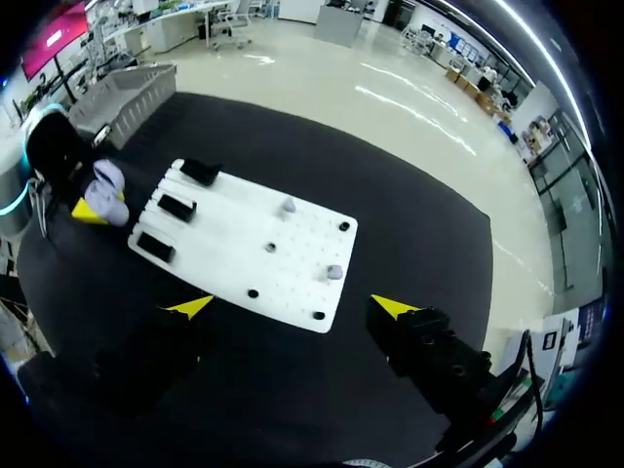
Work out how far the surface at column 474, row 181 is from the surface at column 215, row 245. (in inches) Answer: 25.6 inches
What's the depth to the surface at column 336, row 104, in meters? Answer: 0.418 meters
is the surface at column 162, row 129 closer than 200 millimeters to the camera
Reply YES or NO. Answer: NO
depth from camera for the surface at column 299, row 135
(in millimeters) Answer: 334 millimeters
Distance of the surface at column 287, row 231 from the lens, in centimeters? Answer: 26.0 centimeters
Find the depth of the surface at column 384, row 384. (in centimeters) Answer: 20.3 centimeters
